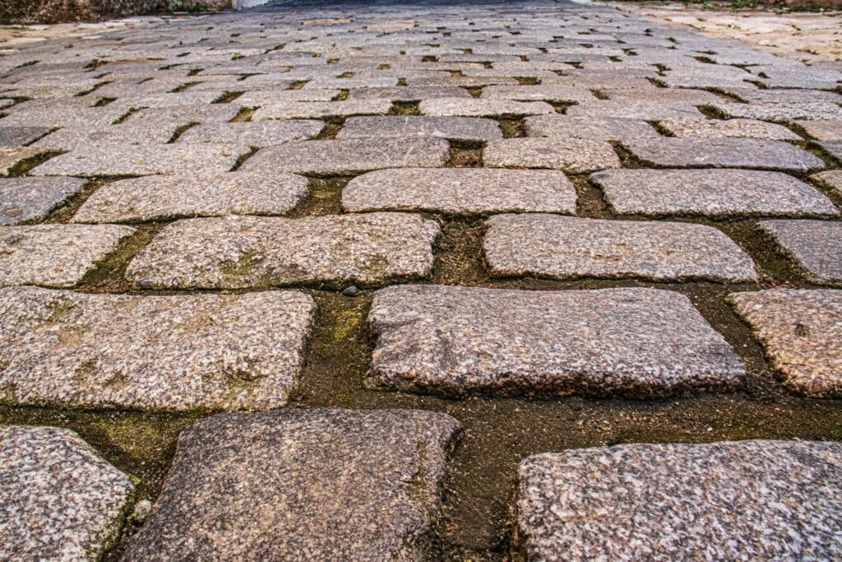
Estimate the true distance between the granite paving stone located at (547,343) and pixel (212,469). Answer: 20.5 centimeters.
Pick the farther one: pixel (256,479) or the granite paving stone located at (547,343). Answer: The granite paving stone located at (547,343).
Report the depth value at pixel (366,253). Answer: 53.1 centimeters.
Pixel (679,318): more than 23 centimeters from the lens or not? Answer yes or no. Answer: Yes.
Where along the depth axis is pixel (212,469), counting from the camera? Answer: 34.8 centimeters.
